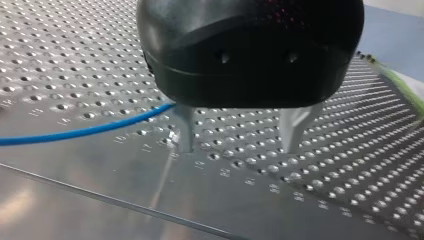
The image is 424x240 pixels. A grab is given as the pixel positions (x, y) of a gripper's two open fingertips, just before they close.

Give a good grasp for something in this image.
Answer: [[142, 107], [166, 126]]

